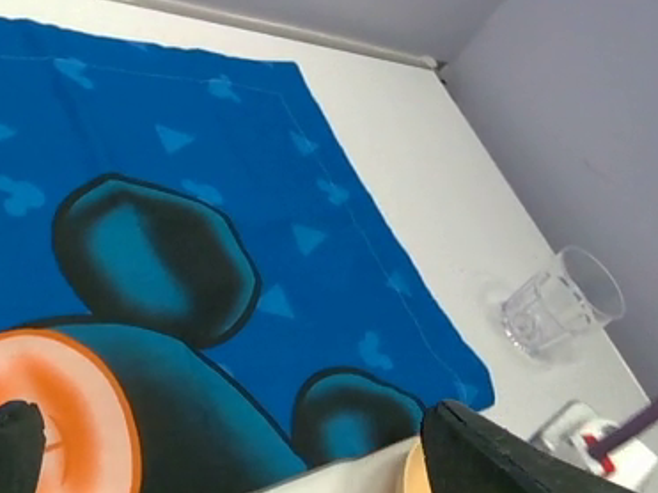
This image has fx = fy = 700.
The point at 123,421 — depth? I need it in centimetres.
Its depth is about 39.8 centimetres.
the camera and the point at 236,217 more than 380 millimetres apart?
yes
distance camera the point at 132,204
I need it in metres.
0.507 metres.
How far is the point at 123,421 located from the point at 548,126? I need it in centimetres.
Just about 73.7 centimetres.
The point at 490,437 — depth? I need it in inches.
I'd say 4.4 inches.
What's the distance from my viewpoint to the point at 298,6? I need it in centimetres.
The point at 298,6 sits about 83.2 centimetres away.
